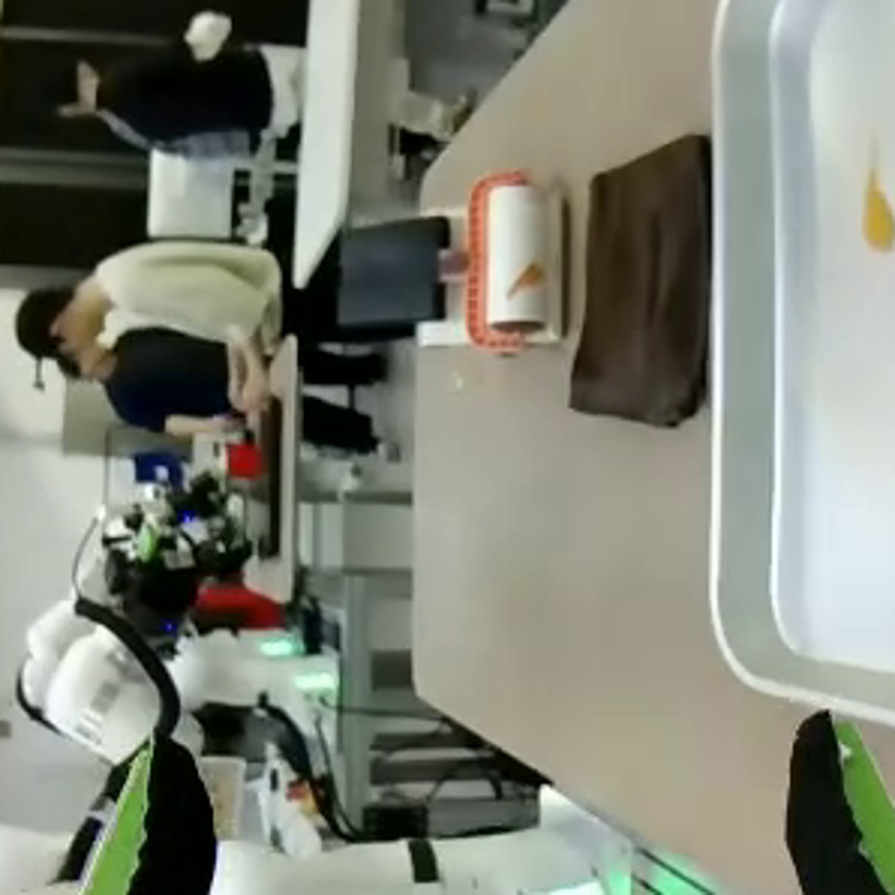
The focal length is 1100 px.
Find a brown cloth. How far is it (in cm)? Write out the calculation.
Position in the image: (650, 205)
Opposite edges: (637, 421), (648, 154)
Size in the image = sqrt((648 - 637)^2 + (421 - 154)^2) = 267 px
True size: about 16.2 cm
Depth = focal length * true size / size in the image = 1100 * 16.2 / 267 = 66.7 cm
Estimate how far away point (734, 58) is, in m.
0.522
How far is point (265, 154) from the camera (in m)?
4.959
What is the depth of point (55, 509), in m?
5.241
